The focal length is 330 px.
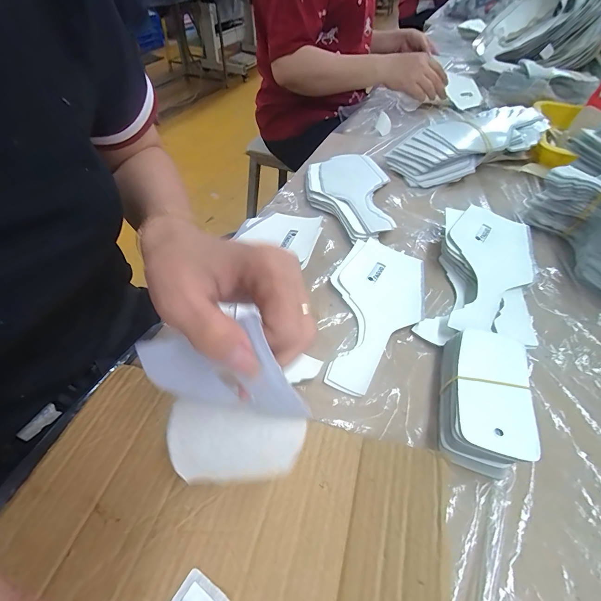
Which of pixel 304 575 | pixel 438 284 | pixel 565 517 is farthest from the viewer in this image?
pixel 438 284

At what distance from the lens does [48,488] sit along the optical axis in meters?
0.23

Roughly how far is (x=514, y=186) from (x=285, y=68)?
535 mm

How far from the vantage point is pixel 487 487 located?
24.3cm

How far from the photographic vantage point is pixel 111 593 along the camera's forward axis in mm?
194

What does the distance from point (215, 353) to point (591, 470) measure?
0.981ft

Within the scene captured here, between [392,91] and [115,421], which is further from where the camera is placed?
[392,91]

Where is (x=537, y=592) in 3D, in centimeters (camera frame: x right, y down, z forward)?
(14.8, 18.2, 20.5)

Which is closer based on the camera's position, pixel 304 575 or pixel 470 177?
pixel 304 575

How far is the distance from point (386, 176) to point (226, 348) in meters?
0.45

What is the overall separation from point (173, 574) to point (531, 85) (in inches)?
33.16

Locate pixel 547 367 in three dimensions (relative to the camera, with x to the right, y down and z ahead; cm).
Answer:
(23.4, 6.3, 31.1)

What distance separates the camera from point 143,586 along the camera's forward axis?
0.20 metres

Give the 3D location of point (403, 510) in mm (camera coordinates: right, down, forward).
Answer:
(69, 141, 221)

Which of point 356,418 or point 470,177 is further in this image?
point 470,177

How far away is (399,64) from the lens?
2.243 ft

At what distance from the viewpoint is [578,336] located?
320 millimetres

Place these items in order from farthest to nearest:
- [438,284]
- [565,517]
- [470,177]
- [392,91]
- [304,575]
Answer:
1. [392,91]
2. [470,177]
3. [438,284]
4. [565,517]
5. [304,575]

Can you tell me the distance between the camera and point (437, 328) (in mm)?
335

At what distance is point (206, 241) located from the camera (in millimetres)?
192

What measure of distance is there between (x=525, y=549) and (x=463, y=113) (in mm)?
731

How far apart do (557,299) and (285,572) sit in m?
0.38

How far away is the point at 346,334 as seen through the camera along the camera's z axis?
33.3 cm
